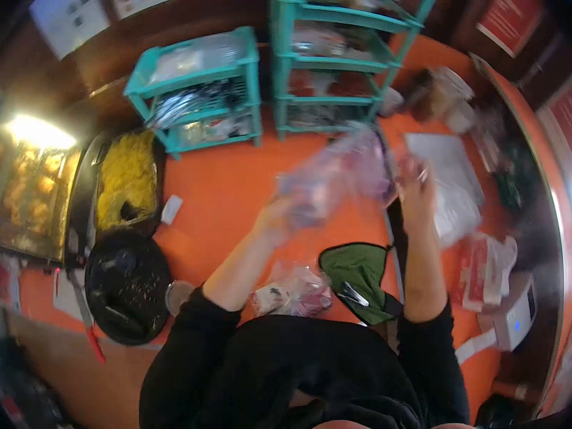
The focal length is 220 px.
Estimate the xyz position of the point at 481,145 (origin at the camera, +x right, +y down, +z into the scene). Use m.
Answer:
(0.788, -0.287, 0.589)

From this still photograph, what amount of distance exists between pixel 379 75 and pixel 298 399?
0.774 m

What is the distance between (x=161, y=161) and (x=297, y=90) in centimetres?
47.9

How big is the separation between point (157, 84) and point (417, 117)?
795 millimetres

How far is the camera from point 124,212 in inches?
21.95

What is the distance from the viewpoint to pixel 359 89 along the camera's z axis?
0.546 metres

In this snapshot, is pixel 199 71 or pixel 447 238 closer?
pixel 199 71

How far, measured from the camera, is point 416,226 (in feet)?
0.883

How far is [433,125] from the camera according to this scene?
630 mm

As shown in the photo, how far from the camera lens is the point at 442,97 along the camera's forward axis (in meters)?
0.534

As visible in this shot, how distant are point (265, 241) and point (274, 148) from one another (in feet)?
1.288

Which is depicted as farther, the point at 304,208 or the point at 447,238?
the point at 447,238

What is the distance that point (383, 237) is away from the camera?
59.1 centimetres

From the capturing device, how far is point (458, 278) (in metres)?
0.462

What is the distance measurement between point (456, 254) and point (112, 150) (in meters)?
1.217

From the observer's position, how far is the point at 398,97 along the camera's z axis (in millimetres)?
554

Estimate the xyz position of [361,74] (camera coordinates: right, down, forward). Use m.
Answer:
(0.233, -0.433, 0.551)

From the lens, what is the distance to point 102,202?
1.801 ft

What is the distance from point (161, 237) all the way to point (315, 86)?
0.616m

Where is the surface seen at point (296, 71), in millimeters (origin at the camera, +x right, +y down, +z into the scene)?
(33, -430, 559)
